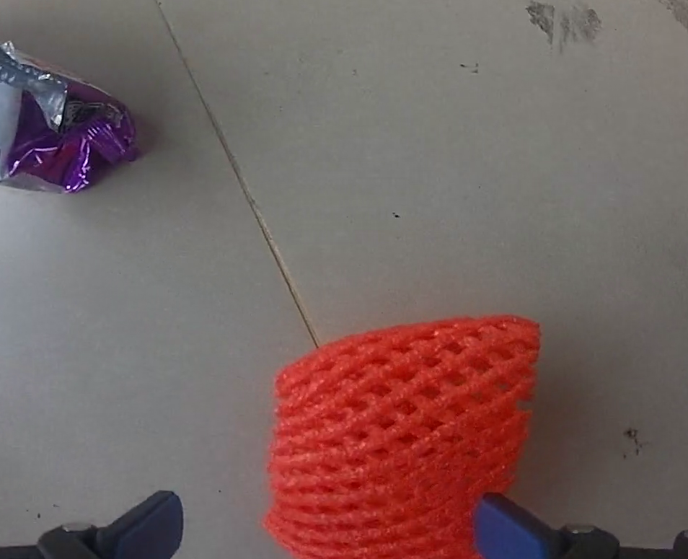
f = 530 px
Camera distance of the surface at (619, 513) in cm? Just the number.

16.5

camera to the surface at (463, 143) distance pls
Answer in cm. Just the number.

19.3

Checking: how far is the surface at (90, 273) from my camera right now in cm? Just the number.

18.3

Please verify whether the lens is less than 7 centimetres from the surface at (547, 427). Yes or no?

no

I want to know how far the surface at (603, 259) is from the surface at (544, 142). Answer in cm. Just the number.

5.0

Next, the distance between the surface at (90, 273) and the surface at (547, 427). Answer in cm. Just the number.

17.5

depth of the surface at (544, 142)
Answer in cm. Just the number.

19.4

